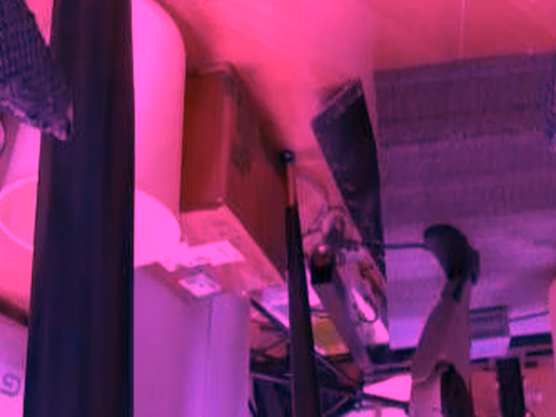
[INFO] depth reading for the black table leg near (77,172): 31.2cm
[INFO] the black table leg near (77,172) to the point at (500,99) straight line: 76.6cm
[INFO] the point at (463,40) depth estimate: 87.6cm
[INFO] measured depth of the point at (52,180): 31.3cm
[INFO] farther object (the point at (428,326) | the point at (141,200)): the point at (428,326)
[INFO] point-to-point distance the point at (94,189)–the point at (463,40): 72.8cm
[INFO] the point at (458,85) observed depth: 91.0cm
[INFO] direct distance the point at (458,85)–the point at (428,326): 36.8cm
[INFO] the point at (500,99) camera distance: 88.8cm
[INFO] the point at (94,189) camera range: 31.1cm
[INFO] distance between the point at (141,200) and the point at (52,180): 54.3cm
